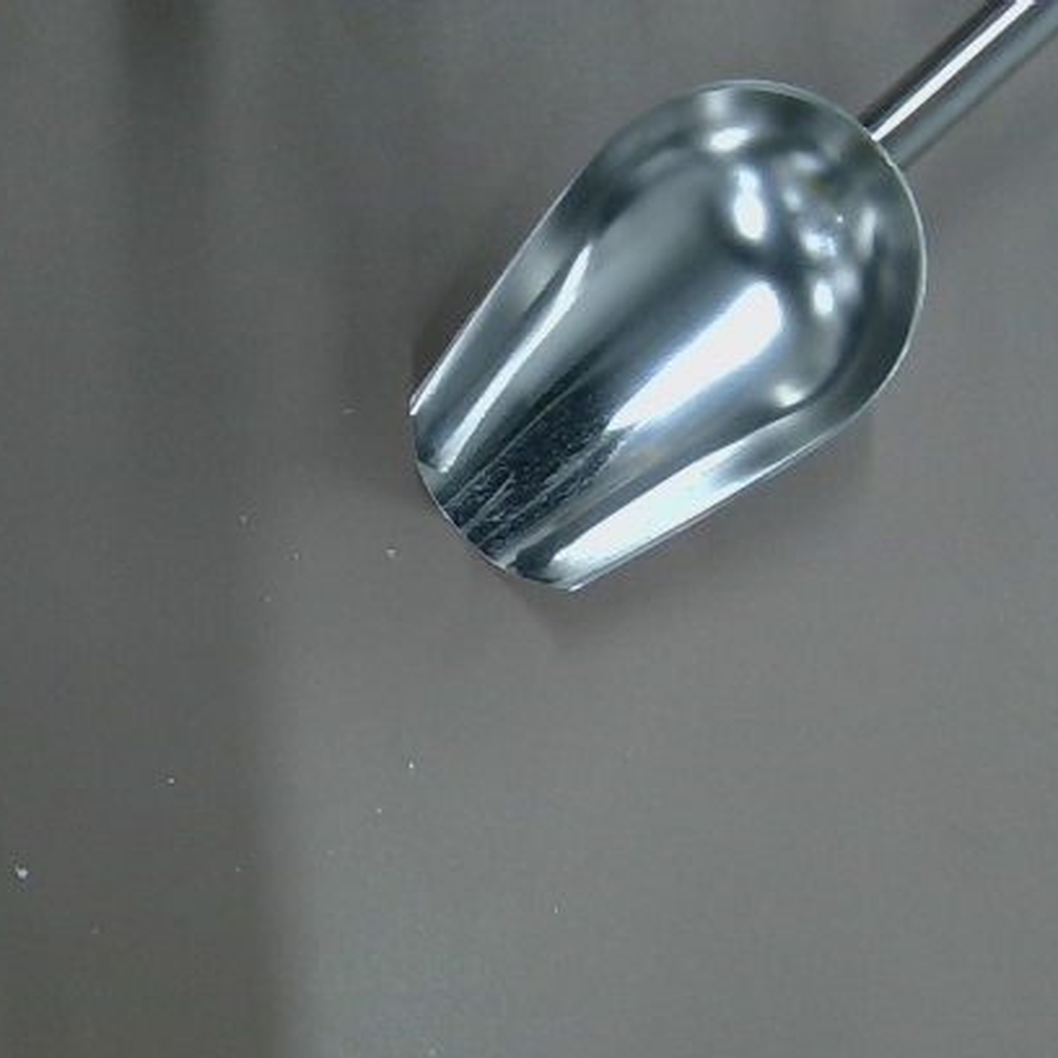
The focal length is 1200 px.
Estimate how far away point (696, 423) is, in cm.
33.0
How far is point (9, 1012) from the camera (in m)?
0.355
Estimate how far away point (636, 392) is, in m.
0.330
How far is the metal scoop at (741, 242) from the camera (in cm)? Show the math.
True span ≈ 9.5 cm
Opposite edges: (613, 139), (896, 366)
Span in pixels = √((896 - 613)² + (366 - 139)²) = 363 px
Depth = focal length · true span / span in pixels = 1200 · 9.5 / 363 = 31.4 cm
